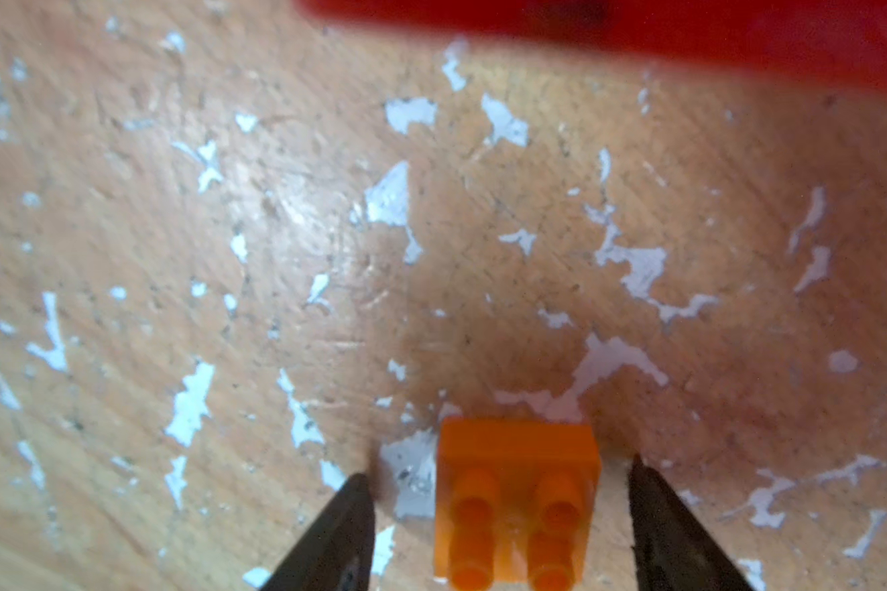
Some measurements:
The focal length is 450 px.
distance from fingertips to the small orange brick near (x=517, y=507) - 0.007m.
